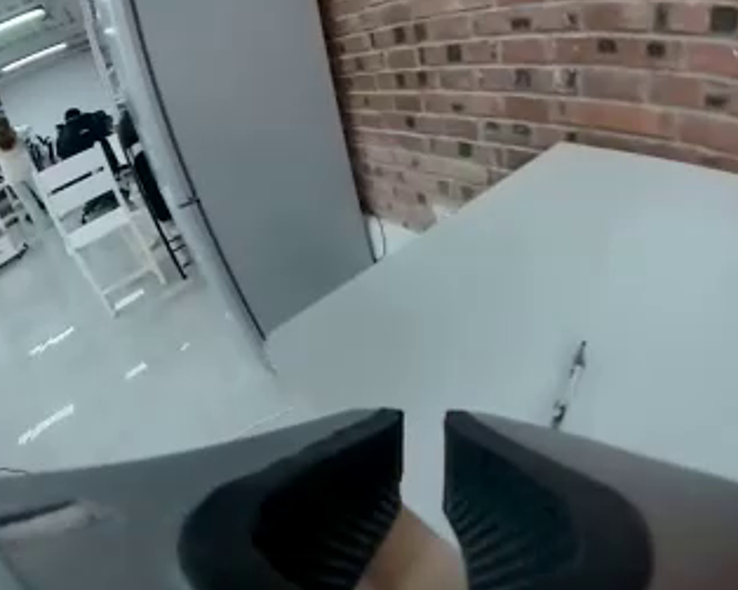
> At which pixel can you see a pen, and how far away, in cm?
(572, 379), 22.9 centimeters
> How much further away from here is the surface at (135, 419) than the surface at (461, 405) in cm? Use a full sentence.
The surface at (135, 419) sits deeper in the scene than the surface at (461, 405), by 103.8 centimeters.
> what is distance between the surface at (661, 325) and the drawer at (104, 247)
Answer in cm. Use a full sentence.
The camera can't see the drawer from here.
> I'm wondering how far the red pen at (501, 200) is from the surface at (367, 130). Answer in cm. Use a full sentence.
This image doesn't seem to have a red pen in it.
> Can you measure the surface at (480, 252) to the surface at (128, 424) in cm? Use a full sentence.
The estimated distance from the surface at (128, 424) to the surface at (480, 252) is 149.7 centimeters.
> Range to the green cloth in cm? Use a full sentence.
I can't tell, because I don't see any green cloth.
